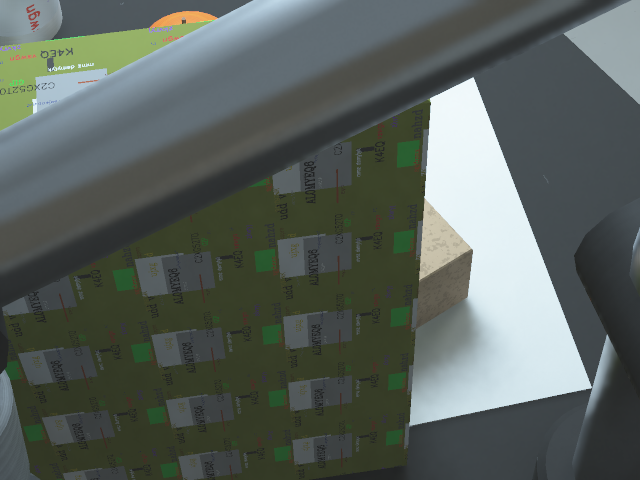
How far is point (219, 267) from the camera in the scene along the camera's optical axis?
22.68 inches

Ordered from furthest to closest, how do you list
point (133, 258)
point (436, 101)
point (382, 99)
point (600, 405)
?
1. point (436, 101)
2. point (600, 405)
3. point (133, 258)
4. point (382, 99)

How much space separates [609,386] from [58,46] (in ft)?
0.910

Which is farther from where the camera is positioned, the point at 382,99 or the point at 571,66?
the point at 571,66

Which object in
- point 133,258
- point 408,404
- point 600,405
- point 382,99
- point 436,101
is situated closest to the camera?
point 382,99

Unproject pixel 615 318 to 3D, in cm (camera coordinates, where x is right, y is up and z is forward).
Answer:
(11.9, -3.2, 57.2)

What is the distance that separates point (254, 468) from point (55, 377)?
0.141 m

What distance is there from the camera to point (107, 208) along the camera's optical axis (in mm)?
406

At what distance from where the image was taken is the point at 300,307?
1.999 feet

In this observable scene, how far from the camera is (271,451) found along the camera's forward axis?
71.2 centimetres

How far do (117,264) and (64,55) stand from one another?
8.7cm

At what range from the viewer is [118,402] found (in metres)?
0.651

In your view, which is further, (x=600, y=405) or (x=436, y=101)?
(x=436, y=101)

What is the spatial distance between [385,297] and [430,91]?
22.3 centimetres

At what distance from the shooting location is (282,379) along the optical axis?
2.153ft

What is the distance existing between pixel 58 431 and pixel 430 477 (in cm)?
20.1

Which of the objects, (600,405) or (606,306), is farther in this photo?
(600,405)

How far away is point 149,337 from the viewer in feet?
2.003

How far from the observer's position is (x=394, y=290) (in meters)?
0.610

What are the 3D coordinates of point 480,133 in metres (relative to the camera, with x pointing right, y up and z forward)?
(0.099, 0.066, 0.880)

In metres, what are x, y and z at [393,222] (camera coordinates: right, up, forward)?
(0.029, 0.007, 0.569)

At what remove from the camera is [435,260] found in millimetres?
766

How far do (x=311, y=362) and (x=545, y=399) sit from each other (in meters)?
0.180
